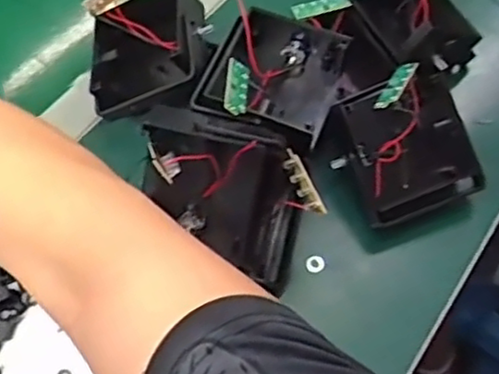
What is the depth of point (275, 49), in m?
0.47
